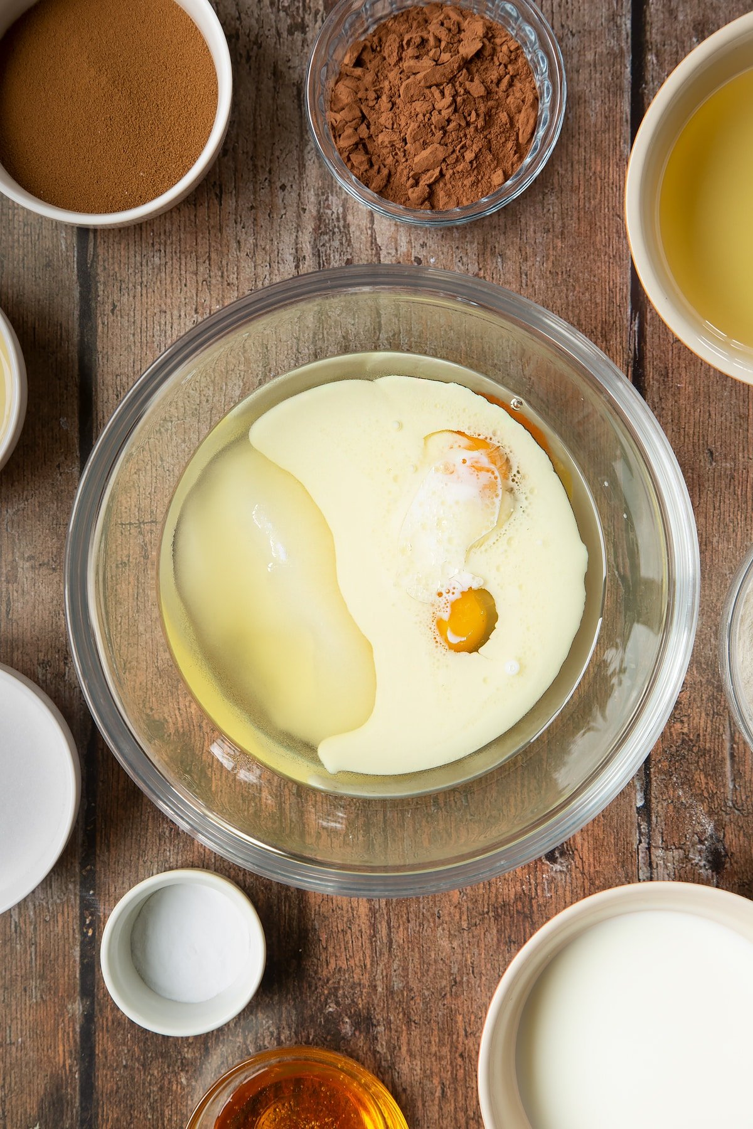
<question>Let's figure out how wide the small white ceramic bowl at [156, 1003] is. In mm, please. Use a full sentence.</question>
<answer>The width across the small white ceramic bowl at [156, 1003] works out to 64 mm.</answer>
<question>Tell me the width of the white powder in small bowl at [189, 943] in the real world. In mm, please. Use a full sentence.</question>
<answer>The true width of the white powder in small bowl at [189, 943] is 47 mm.</answer>
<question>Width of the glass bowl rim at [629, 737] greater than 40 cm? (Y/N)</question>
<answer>N</answer>
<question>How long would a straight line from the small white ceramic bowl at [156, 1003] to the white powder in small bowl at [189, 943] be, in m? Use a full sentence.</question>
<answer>The 3D distance between the small white ceramic bowl at [156, 1003] and the white powder in small bowl at [189, 943] comes to 0.025 m.</answer>
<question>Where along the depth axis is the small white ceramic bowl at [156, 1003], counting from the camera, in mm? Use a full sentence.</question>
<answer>Measured from the camera, the small white ceramic bowl at [156, 1003] is 394 mm away.</answer>
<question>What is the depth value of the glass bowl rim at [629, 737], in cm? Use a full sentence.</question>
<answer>The z-distance from the camera to the glass bowl rim at [629, 737] is 38.4 cm.</answer>
